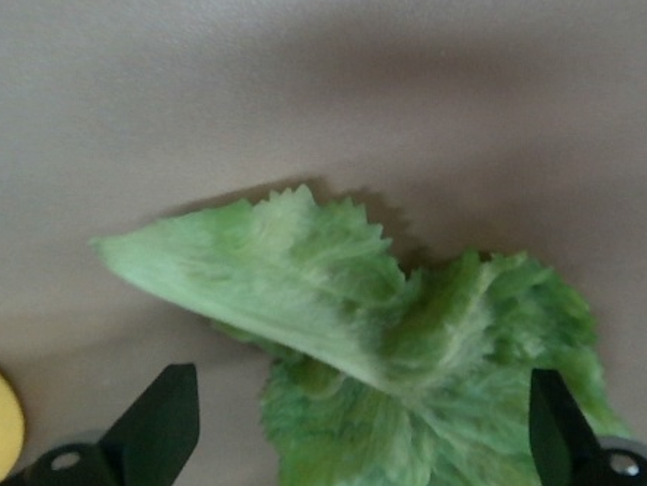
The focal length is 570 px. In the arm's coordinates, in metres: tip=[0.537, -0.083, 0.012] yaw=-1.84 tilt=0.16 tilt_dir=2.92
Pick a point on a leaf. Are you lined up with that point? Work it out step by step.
Leaf: at (417, 366)
Spot straight below the gripper: (368, 382)
Offset right in the image ≈ 0.014 m
Offset up in the image ≈ 0.005 m
Image right, in the arm's axes = (cos(yaw), sin(yaw)) = (cos(-1.84), sin(-1.84)) = (-0.266, -0.964)
Image up, in the arm's axes = (-sin(yaw), cos(yaw)) = (0.964, -0.266)
Move = offset right · image right + offset up · image up = 0.014 · (-0.266, -0.964) + 0.005 · (0.964, -0.266) = (0.001, -0.015) m
New position = tip + move = (0.537, -0.083) + (0.001, -0.015) = (0.538, -0.098) m
Distance to move = √(0.001² + (-0.015)²) = 0.015 m
Lined up (within 0.02 m)? 0.015 < 0.02, so yes
